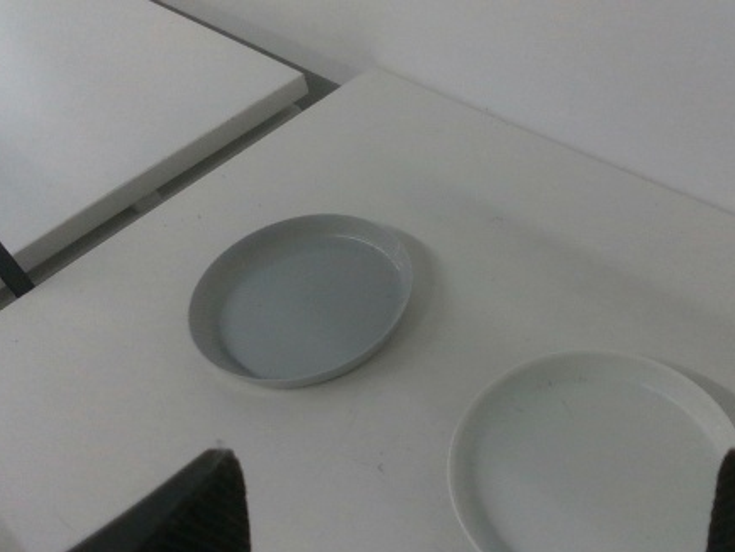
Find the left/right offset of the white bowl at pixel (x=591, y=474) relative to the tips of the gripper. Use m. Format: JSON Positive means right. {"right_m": 0.093}
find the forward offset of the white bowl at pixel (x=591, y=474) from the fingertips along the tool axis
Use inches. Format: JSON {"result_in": 12.9}
